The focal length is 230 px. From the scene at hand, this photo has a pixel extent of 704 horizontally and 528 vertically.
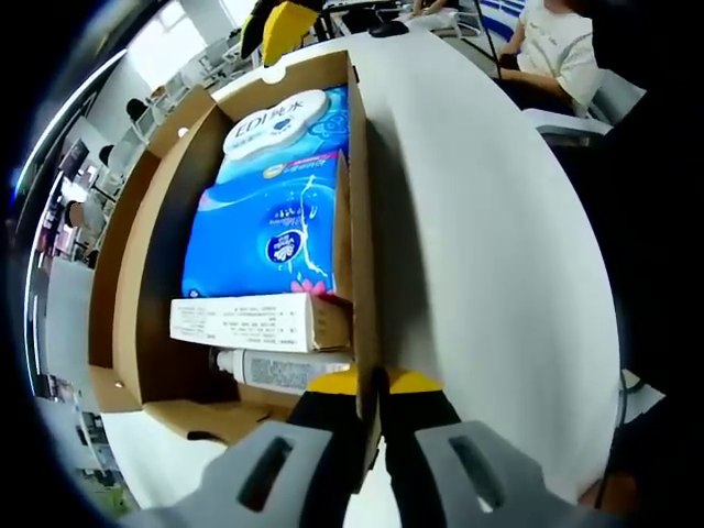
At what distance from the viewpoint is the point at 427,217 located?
17.8 cm

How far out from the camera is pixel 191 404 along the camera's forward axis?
0.123 m

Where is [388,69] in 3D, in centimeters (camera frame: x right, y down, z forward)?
(3.4, -31.0, 26.4)

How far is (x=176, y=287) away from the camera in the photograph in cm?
13.7

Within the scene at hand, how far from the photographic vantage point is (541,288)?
143mm

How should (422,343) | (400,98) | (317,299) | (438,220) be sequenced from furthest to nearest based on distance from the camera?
(400,98) → (438,220) → (422,343) → (317,299)

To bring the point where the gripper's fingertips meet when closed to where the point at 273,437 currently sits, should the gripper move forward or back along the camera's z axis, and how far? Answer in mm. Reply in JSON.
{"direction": "back", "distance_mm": 72}

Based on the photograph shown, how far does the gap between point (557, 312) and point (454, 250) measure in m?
0.101

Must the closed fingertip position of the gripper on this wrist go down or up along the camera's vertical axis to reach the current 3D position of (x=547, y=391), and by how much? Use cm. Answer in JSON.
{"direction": "down", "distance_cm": 4.4}

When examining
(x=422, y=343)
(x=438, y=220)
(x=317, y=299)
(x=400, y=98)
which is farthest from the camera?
(x=400, y=98)

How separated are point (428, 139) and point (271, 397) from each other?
0.277 metres

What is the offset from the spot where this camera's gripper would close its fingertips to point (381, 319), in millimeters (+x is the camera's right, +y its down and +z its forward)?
(12, -15, 32)

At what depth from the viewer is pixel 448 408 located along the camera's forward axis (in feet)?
0.224

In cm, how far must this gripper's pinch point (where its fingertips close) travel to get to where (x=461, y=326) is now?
7.3

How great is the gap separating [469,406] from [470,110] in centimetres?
29.9

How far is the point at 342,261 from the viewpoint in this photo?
4.89 inches

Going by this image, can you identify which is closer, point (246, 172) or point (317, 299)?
point (317, 299)

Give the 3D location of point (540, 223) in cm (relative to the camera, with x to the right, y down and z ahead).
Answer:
(15.0, -3.8, 15.8)

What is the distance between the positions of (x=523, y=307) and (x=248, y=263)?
0.189 metres

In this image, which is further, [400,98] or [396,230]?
[400,98]

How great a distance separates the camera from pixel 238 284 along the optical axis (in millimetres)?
121

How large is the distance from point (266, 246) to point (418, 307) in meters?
0.107

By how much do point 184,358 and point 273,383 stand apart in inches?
3.70

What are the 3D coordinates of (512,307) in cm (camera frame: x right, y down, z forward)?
(10.6, 2.9, 14.5)

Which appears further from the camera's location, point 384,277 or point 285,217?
point 384,277

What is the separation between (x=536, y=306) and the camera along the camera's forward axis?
0.141 meters

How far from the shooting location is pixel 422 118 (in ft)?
0.705
